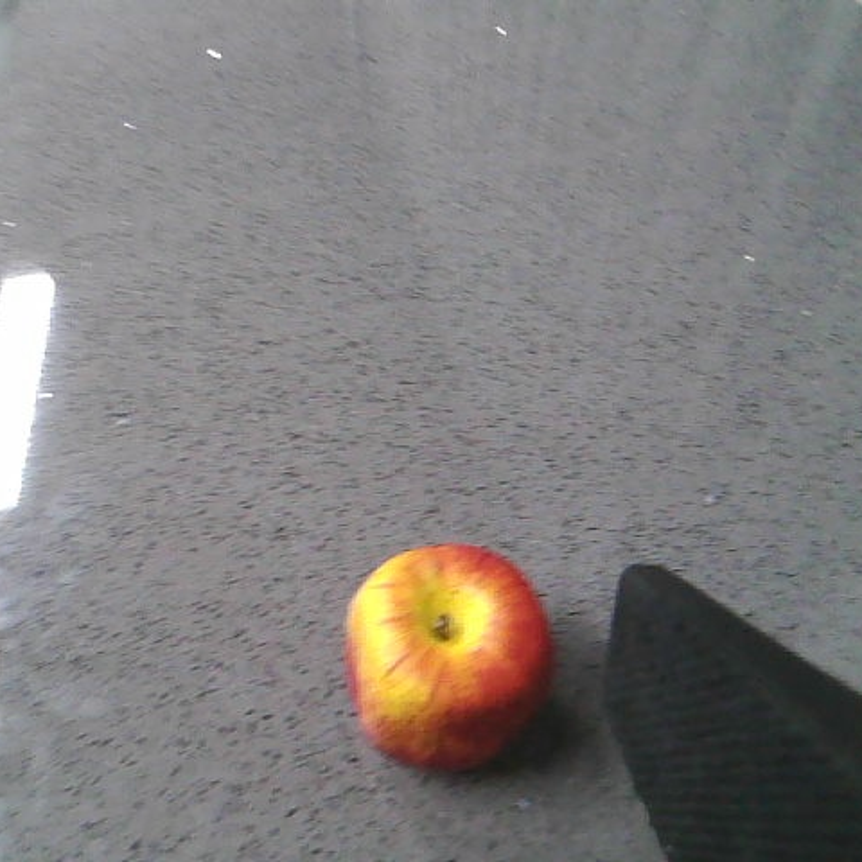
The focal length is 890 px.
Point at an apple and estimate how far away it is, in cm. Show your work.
Location: (449, 642)
Edges: (449, 545), (449, 769)
Apparent size = 769 − 545 = 224 px
Real size ≈ 7.3 cm
Depth = focal length × real size / apparent size = 890 × 7.3 / 224 = 29.0 cm
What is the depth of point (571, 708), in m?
0.33
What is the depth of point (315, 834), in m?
0.31
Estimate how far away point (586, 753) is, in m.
0.32
